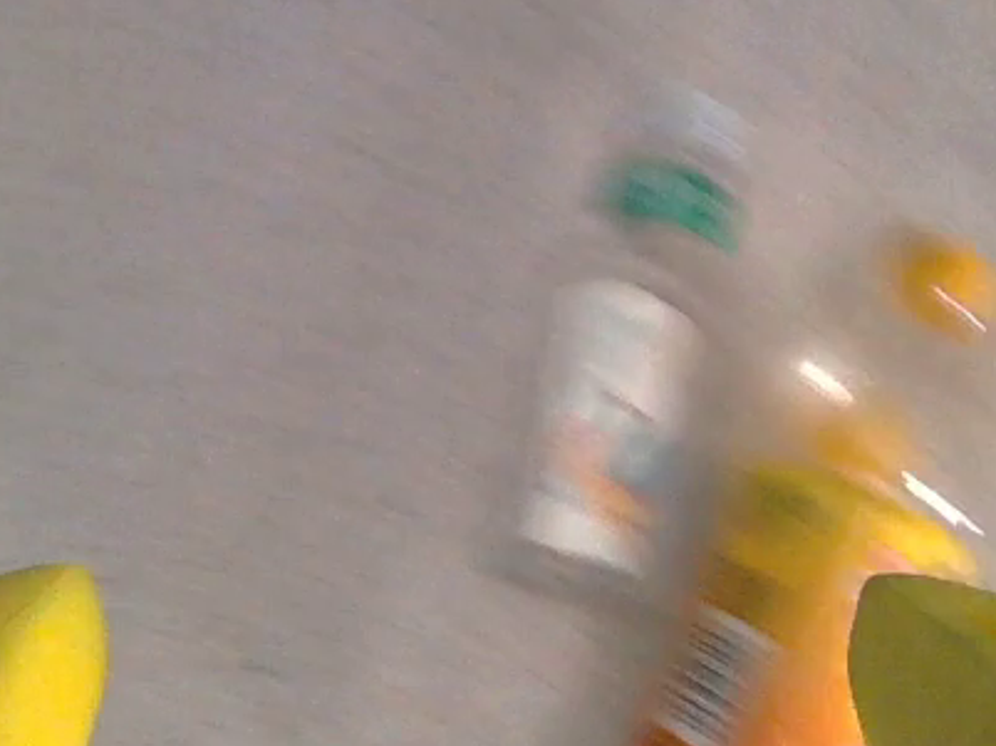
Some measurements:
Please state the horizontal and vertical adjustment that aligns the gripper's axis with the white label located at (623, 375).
right by 4.2 centimetres / down by 7.8 centimetres
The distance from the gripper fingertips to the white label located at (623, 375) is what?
around 18.6 centimetres
